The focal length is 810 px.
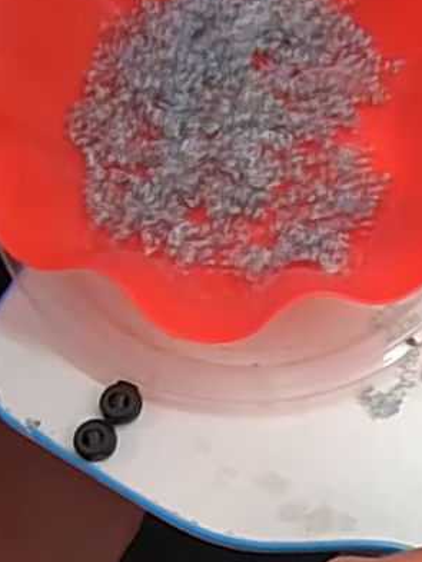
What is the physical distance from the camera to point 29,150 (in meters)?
0.37

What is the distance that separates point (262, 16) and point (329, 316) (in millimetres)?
142

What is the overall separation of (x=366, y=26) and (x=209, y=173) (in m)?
0.10

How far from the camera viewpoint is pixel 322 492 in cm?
33.2

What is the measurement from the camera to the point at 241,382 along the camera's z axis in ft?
1.15

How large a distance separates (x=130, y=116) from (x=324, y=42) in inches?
3.82

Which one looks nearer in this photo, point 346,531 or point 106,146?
point 346,531

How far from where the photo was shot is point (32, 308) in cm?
36.5

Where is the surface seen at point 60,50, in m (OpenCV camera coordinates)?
(-0.066, -0.101, 0.384)

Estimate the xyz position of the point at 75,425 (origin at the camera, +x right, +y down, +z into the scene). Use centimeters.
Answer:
(-5.8, 6.3, 34.8)

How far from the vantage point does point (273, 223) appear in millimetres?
371

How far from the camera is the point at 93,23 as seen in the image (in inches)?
15.49

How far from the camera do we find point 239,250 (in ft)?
1.19

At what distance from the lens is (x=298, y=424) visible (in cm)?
34.4

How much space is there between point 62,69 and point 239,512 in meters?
0.21

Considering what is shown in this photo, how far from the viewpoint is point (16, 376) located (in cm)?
35.9

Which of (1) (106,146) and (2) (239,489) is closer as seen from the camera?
(2) (239,489)

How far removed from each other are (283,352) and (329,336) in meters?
0.02

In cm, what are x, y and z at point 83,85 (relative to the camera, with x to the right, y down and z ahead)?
(-5.7, -8.8, 38.9)

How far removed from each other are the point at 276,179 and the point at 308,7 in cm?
8.4
